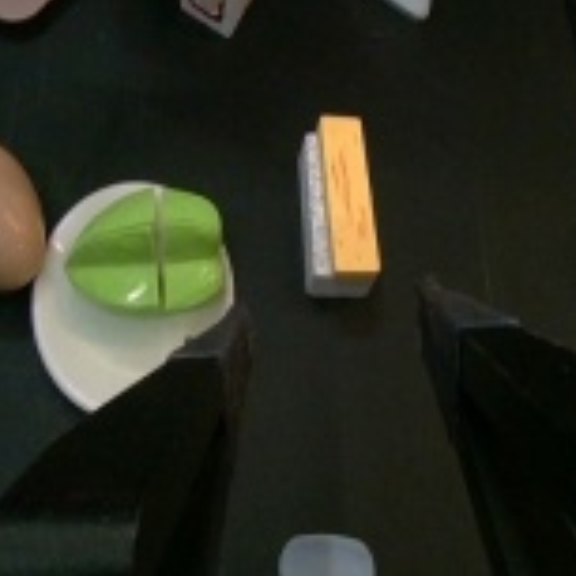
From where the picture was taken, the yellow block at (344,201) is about thirty-three centimetres away.
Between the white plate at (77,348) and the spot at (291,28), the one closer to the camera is the white plate at (77,348).
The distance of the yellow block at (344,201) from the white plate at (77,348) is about fifteen centimetres.
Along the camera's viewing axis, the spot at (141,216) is twenty-nine centimetres out.
